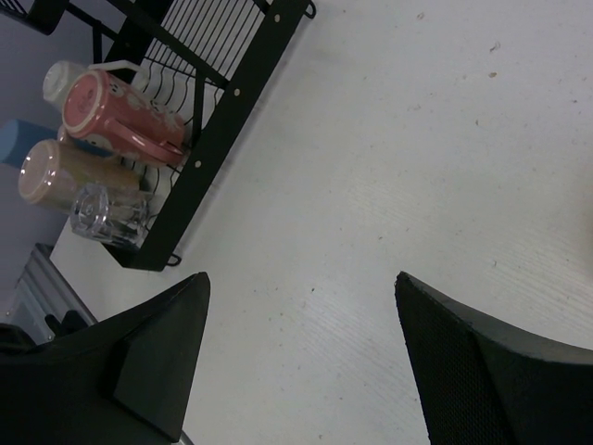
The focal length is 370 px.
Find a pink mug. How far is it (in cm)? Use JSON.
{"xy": [106, 113], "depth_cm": 39.9}
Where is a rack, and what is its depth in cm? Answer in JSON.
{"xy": [210, 53], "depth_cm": 51.8}
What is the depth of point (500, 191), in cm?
30.8
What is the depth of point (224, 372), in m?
0.412
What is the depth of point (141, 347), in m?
0.086
